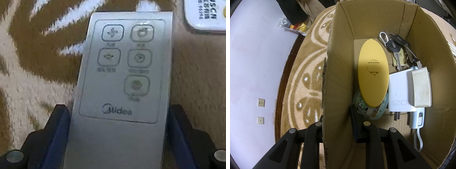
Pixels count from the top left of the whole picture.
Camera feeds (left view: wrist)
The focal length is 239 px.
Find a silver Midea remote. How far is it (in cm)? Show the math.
Location: (122, 98)
Endpoints: (73, 100), (167, 114)
Apparent size = √((167 - 73)² + (114 - 100)²) = 95 px
Actual size ≈ 4.8 cm
Depth = focal length × actual size / apparent size = 239 × 4.8 / 95 = 12.1 cm
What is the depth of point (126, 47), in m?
0.13
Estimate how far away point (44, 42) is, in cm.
15.4
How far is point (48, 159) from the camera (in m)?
0.08
